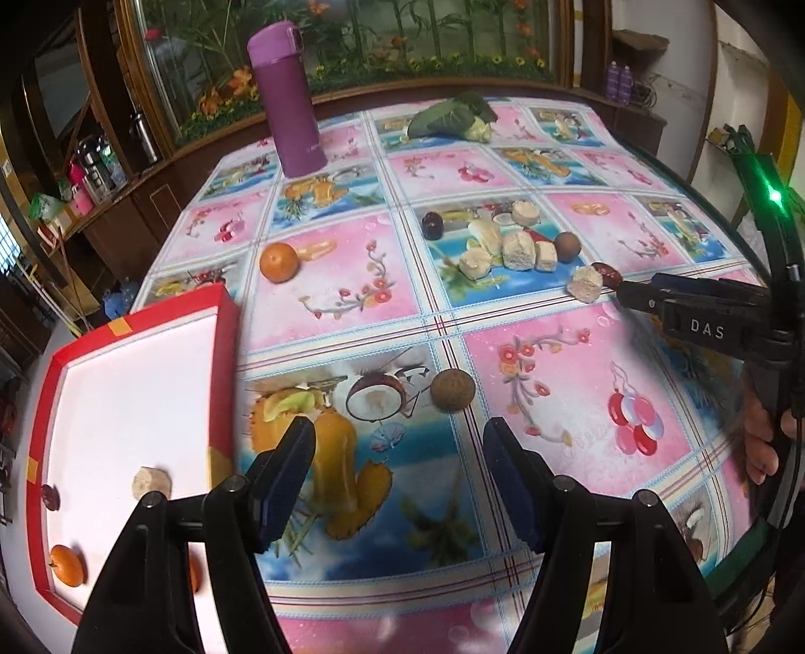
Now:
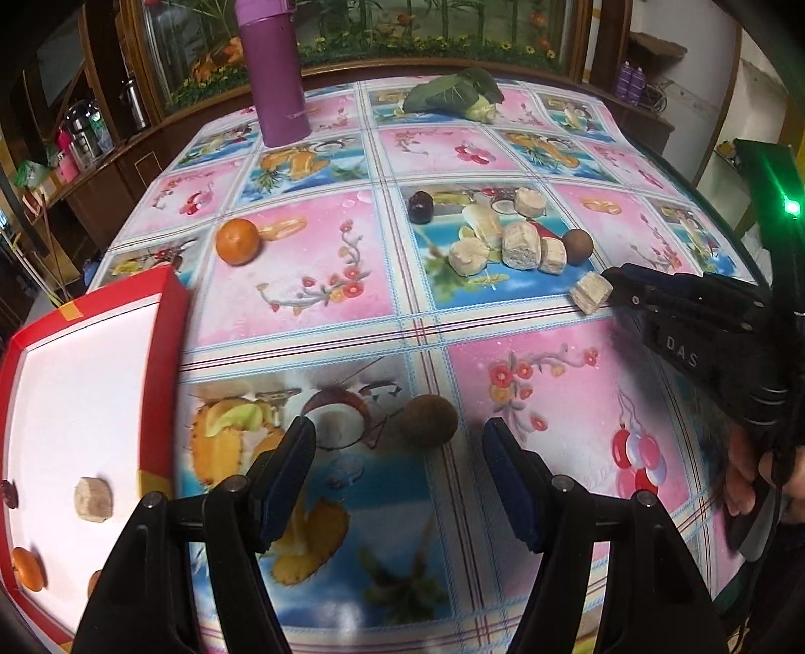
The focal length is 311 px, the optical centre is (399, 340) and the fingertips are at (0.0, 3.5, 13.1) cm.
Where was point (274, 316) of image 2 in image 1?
[318, 321]
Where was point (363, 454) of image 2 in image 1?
[401, 422]
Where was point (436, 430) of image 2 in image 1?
[459, 394]
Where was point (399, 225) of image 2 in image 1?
[415, 242]
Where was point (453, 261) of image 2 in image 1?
[463, 268]
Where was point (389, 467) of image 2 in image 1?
[423, 430]
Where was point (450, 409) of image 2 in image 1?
[468, 378]
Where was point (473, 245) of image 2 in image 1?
[478, 254]
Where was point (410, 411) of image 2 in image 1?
[437, 382]
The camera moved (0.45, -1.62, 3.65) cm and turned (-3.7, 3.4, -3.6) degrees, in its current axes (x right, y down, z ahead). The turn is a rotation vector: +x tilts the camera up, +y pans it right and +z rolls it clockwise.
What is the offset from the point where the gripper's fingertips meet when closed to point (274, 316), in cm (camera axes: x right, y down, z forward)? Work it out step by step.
Match in image 1: (318, 321)
Lens distortion: too large to triangulate
Depth by eye ≈ 16.7 cm
Right of the camera ≈ -7.1 cm
Down from the camera ≈ -1.4 cm
Offset = (right, down, depth) − fingertips = (-7.1, -1.4, 16.7) − (0.0, 3.5, 13.1) = (-7.1, -4.9, 3.6) cm
Between the fingers? no
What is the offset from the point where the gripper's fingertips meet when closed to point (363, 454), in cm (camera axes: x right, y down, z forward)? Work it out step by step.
Match in image 1: (401, 422)
Lens distortion: small
Corrected for the turn = (401, 422) rotated by (3.7, -3.4, 3.6) degrees = (378, 400)
Parallax in y = 400 − 454 = -54 px
Pixels from centre = 400 − 340 = 60 px
Depth = (focal length × move down − pixels from centre × move ahead) / parallax = (311 × (-1.62) − 60 × 3.65) / (-54) = (-503.82 − 219) / (-54) = -722.82 / (-54) = 13.4 cm
Right of the camera ≈ -1.7 cm
Down from the camera ≈ 5.1 cm
Offset = (right, down, depth) − fingertips = (-1.7, 5.1, 13.4) − (0.0, 3.5, 13.1) = (-1.7, 1.6, 0.3) cm
Between the fingers? maybe
